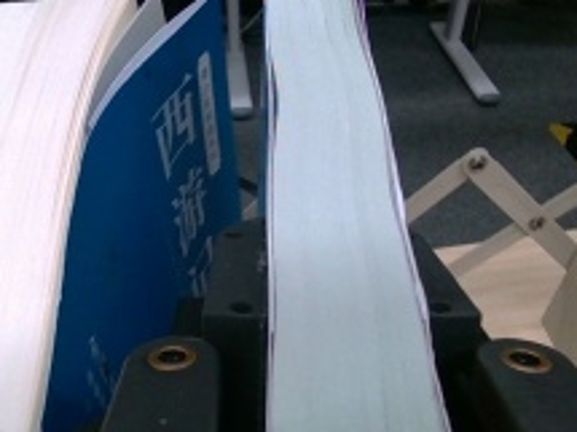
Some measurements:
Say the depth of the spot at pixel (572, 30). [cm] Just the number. 212.3
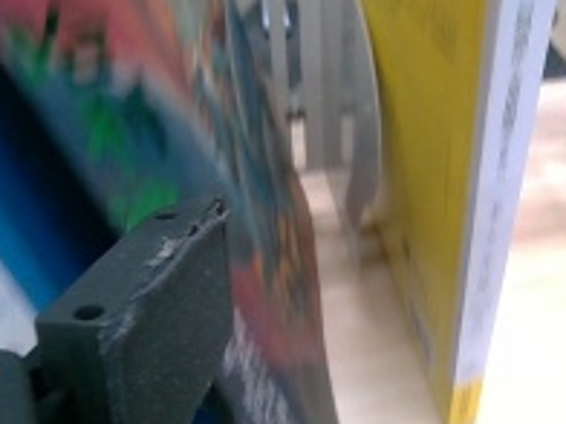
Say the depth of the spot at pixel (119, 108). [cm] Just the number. 11.5
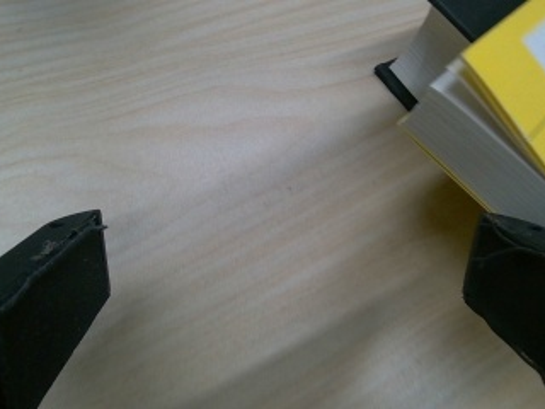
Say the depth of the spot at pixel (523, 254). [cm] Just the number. 7.4
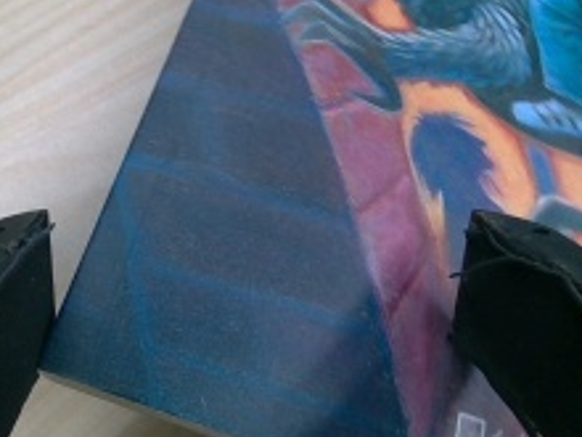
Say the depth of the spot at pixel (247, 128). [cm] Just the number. 10.4
